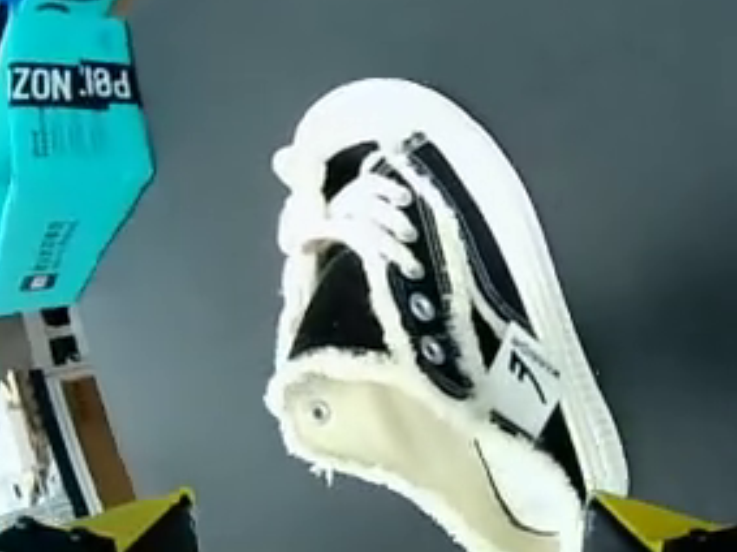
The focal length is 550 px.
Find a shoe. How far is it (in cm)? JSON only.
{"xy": [436, 381], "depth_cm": 19.8}
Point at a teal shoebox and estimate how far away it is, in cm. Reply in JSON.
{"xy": [61, 165], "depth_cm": 42.3}
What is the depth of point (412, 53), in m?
0.29
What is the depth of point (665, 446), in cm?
21.8
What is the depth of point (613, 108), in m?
0.22
